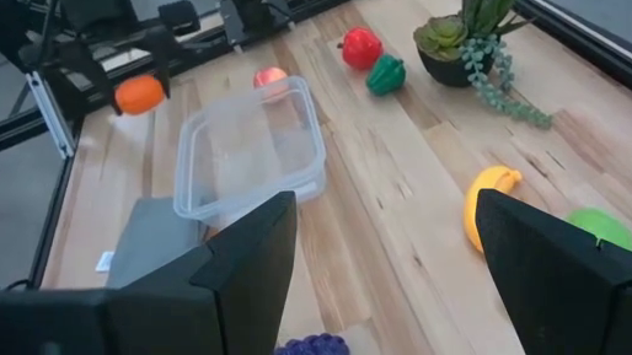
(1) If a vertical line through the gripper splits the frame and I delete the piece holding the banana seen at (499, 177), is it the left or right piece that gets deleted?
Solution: Right.
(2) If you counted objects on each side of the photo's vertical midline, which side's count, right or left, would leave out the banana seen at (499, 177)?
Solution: Left.
